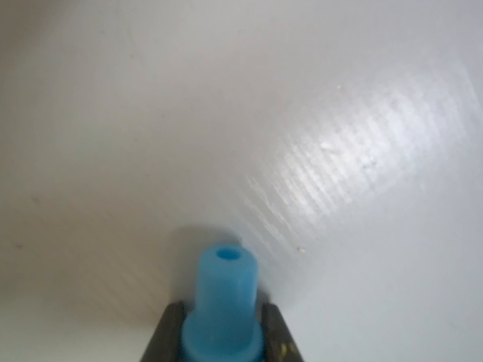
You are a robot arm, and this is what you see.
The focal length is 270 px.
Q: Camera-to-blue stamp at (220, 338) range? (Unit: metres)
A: Somewhere near 0.074 meters.
